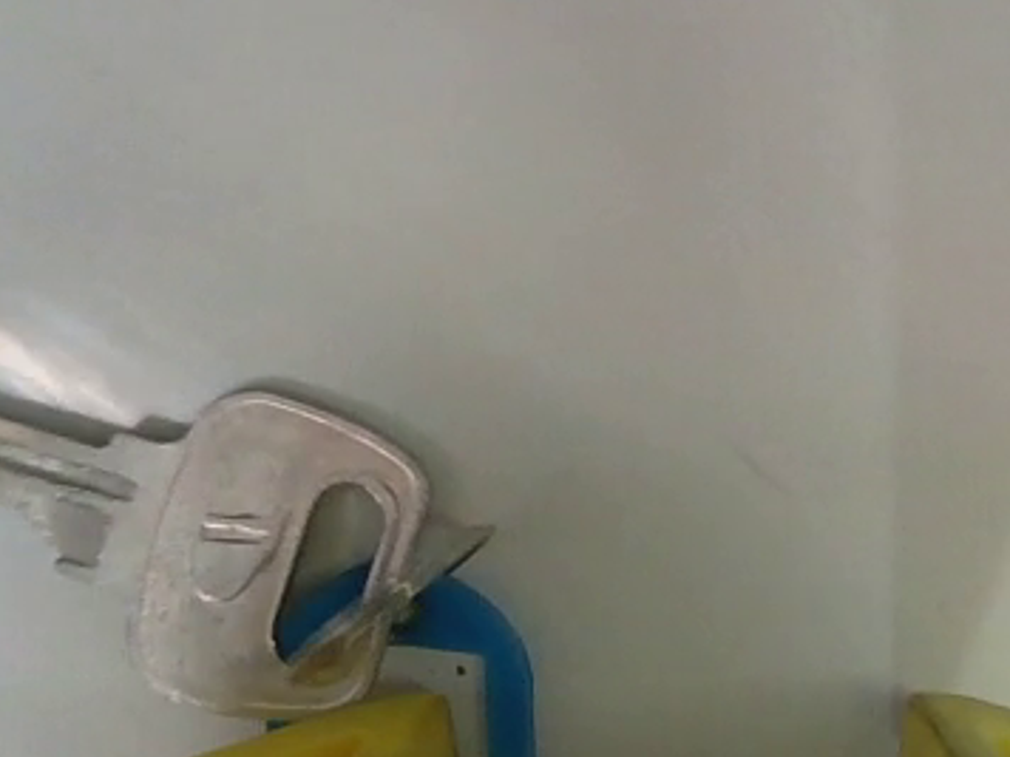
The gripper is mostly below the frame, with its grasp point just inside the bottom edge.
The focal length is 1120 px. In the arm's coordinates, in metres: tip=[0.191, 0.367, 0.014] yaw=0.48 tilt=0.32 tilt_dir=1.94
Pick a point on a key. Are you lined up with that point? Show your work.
Key: at (194, 508)
Spot straight below the gripper: (679, 743)
Gap right in the image ~ -0.040 m
Gap up in the image ~ 0.021 m
Image right, in the arm's axes = (cos(yaw), sin(yaw)) = (cos(0.48), sin(0.48)) = (0.887, 0.462)
Image up, in the arm's axes = (-sin(yaw), cos(yaw)) = (-0.462, 0.887)
Move = gap right * image right + gap up * image up = -0.040 * (0.887, 0.462) + 0.021 * (-0.462, 0.887) = (-0.045, 0.000) m
Target = tip + move = (0.191, 0.367) + (-0.045, 0.000) = (0.146, 0.367) m
Distance to move = sqrt((-0.045)**2 + 0.000**2) = 0.045 m
Lined up (within 0.02 m)? 0.045 >= 0.02, so no
